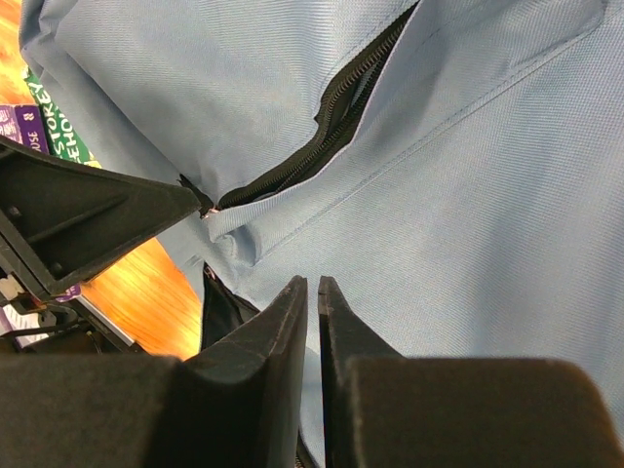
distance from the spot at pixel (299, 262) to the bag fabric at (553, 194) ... 142 mm
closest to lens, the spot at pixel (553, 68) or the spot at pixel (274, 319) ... the spot at pixel (274, 319)
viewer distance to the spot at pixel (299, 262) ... 257 mm
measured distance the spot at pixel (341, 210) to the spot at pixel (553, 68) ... 127 mm
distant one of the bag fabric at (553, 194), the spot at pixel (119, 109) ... the spot at pixel (119, 109)
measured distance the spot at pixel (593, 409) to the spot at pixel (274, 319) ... 77 mm
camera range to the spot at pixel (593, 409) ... 30 mm
